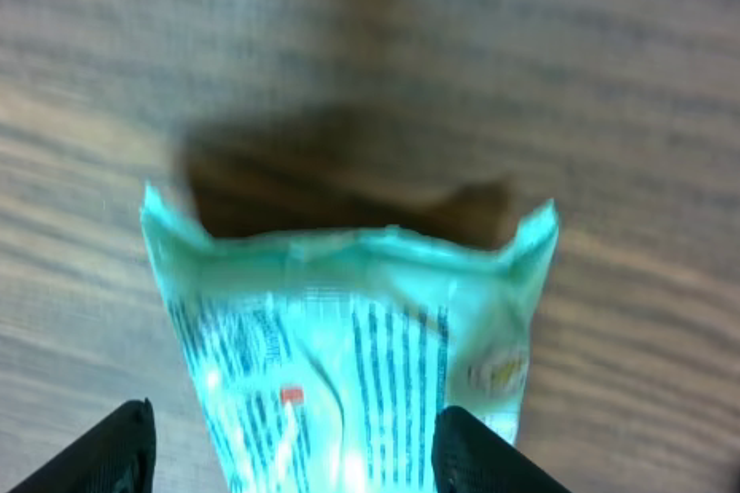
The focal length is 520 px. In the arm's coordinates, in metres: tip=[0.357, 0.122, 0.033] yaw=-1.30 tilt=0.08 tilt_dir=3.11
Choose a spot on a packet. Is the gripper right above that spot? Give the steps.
Packet: pixel (352, 329)
Spot straight below the gripper: (300, 387)
Error right in the picture ≈ 0.009 m
Error up in the picture ≈ 0.015 m
Picture right, in the arm's axes = (cos(yaw), sin(yaw)) = (cos(-1.30), sin(-1.30)) = (0.267, -0.964)
Picture up, in the arm's axes = (-sin(yaw), cos(yaw)) = (0.964, 0.267)
Move = error right · picture right + error up · picture up = 0.009 · (0.267, -0.964) + 0.015 · (0.964, 0.267) = (0.017, -0.005) m
Goal = tip + move = (0.357, 0.122) + (0.017, -0.005) = (0.374, 0.117) m
Length of the move = √(0.017² + (-0.005)²) = 0.018 m
Lined up (within 0.02 m)? 0.018 < 0.02, so yes
